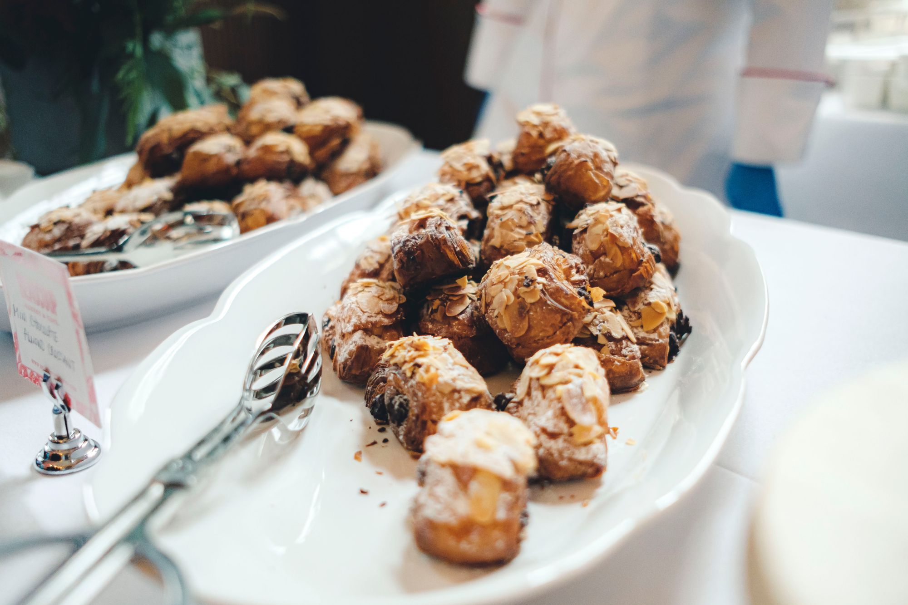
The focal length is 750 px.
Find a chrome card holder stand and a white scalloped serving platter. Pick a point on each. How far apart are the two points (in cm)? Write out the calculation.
Chrome card holder stand: pixel (63, 438), depth ≈ 39.5 cm
White scalloped serving platter: pixel (318, 471), depth ≈ 36.6 cm
Difference in the image plane ≈ 14.0 cm
Depth difference = 39.5 - 36.6 = 2.9 cm
Straight-line distance = √(difference in the image plane² + depth difference²) = √(14.0² + 2.9²) = 14.3 cm
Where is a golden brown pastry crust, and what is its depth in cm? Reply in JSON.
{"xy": [474, 488], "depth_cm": 29.8}
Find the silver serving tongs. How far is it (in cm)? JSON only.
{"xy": [162, 239], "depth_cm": 58.0}
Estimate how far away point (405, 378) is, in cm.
37.9
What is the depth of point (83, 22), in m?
0.803
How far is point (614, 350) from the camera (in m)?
0.413
